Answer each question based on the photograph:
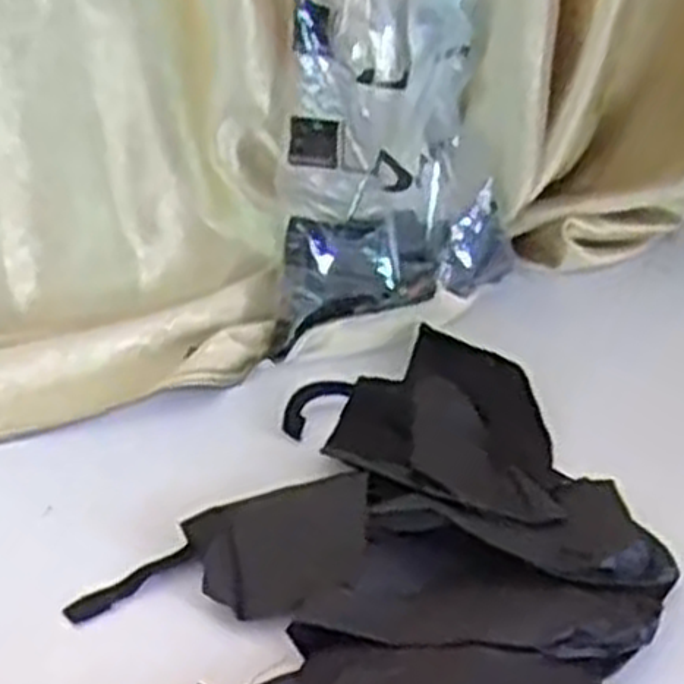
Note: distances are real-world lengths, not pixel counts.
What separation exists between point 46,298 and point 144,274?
0.10 metres

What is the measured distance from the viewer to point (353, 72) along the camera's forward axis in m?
0.98

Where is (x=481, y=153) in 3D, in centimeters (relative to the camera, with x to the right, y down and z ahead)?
(12.7, -17.1, 105.1)

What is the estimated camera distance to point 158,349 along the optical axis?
3.206 ft

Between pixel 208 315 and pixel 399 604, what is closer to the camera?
pixel 399 604

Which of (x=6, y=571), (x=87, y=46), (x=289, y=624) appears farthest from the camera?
(x=87, y=46)

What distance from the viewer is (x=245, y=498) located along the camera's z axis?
0.78 metres

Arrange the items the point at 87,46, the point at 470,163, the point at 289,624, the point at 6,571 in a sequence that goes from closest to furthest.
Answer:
the point at 289,624 → the point at 6,571 → the point at 87,46 → the point at 470,163

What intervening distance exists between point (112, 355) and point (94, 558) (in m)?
0.27

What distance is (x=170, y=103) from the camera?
3.147 ft

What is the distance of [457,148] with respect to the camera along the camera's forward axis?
41.42 inches

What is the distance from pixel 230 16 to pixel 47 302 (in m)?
0.32

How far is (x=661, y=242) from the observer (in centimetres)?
112.4

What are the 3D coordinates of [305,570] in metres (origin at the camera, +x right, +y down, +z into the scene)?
(-0.023, 0.145, 0.693)

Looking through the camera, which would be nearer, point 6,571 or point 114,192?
point 6,571

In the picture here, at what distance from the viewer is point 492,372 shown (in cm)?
91.4

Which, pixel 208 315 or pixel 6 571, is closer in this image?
pixel 6 571

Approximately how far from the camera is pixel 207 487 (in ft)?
2.58

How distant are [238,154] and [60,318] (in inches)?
9.21

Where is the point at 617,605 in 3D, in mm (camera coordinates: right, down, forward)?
(166, 159, 663)

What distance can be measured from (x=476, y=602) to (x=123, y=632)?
0.23 meters

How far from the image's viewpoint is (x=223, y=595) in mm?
699

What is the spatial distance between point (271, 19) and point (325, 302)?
229mm
